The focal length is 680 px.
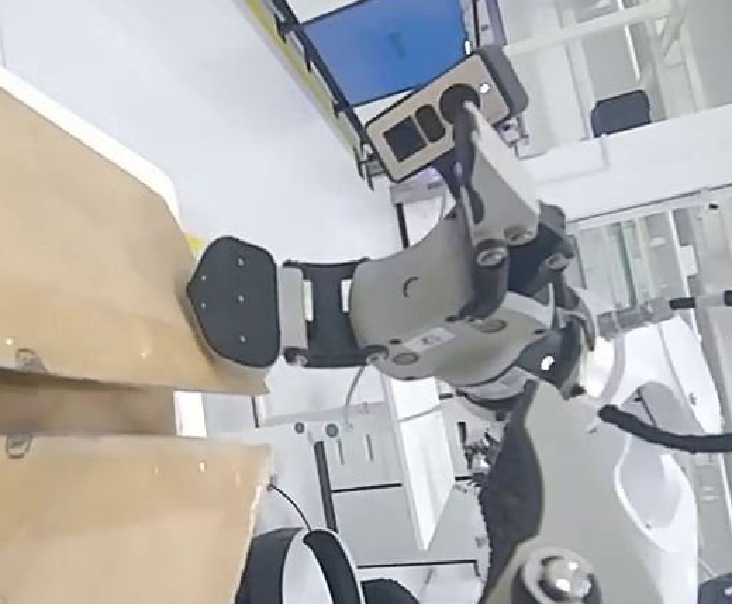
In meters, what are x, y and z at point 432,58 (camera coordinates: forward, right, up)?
(4.847, 0.422, 1.618)

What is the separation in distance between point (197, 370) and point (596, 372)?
0.589ft

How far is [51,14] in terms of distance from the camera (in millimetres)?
1677

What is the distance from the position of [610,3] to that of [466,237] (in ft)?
22.27

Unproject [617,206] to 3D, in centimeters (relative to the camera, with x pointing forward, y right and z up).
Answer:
(578.6, 186.0, 71.3)

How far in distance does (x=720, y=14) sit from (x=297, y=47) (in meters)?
3.93

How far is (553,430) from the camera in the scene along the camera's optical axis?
11.9 centimetres

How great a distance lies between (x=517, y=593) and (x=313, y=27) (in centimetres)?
436.7

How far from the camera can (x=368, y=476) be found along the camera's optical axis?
3132mm

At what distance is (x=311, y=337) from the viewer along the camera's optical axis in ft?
0.94

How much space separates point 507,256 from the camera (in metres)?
0.25

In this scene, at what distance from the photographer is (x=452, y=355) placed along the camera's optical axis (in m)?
0.29

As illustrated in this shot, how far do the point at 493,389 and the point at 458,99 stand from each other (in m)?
0.13

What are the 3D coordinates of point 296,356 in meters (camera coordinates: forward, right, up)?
(0.282, -0.028, -0.023)

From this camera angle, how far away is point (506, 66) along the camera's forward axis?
326mm

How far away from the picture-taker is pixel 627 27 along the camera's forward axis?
640.5 cm

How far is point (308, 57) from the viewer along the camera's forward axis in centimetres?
440.8

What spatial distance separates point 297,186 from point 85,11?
2.10 m
